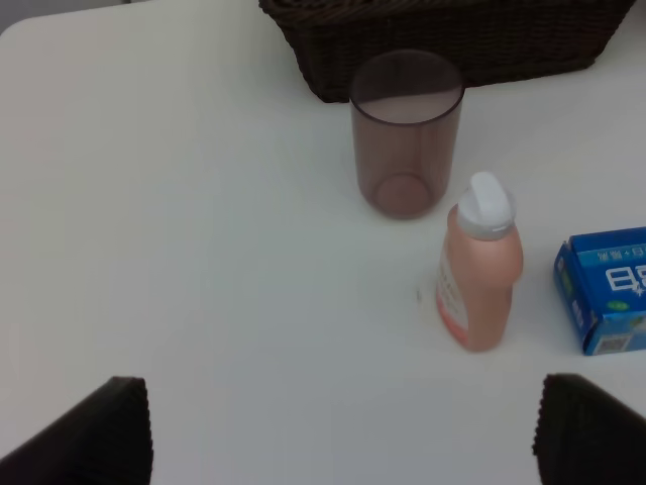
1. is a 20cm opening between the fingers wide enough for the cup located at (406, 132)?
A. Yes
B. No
A. Yes
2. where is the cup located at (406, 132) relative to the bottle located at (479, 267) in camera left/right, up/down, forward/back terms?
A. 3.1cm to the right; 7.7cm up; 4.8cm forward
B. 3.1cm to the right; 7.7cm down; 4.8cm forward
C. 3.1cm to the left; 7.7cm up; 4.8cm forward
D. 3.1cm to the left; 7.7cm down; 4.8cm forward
C. 3.1cm to the left; 7.7cm up; 4.8cm forward
